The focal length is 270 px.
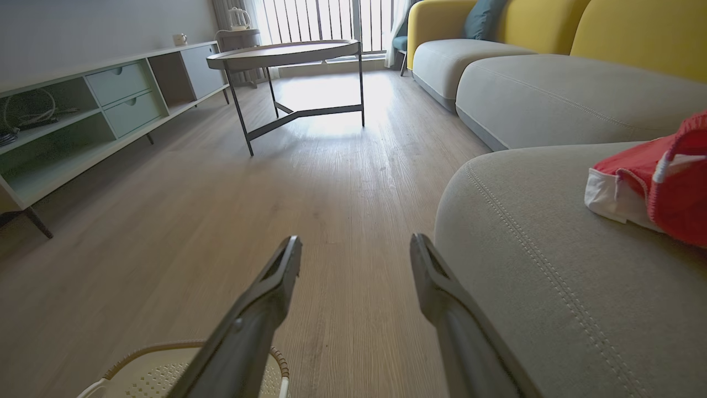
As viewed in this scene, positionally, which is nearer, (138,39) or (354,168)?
(354,168)

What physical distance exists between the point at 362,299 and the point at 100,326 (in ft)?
2.15

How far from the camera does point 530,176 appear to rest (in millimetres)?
386

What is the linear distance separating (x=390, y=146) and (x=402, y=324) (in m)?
0.95

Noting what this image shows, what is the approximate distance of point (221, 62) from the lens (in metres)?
1.24

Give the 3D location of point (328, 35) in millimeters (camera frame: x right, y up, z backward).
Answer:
(-307, 1958, -3294)

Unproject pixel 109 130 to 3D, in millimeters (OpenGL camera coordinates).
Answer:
(-1166, 320, -1265)

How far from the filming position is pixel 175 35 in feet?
6.83

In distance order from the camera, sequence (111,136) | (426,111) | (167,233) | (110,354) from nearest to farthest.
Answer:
(110,354), (167,233), (111,136), (426,111)

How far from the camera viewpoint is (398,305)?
63.0 centimetres

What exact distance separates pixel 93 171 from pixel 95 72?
0.59 m

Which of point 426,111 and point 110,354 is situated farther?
point 426,111

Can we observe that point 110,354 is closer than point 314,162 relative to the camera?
Yes

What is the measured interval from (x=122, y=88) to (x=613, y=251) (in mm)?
1878

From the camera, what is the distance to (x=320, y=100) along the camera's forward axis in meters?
2.23

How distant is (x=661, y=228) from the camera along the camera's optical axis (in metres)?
0.23

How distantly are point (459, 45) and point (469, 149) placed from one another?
98.1cm

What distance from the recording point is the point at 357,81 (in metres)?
2.72

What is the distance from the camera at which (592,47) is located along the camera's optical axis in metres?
1.21

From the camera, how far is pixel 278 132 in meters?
1.69

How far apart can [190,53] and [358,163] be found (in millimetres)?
1545

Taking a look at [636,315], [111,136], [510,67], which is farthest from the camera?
[111,136]

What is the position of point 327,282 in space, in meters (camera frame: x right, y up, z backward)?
(-0.066, -0.219, -0.705)
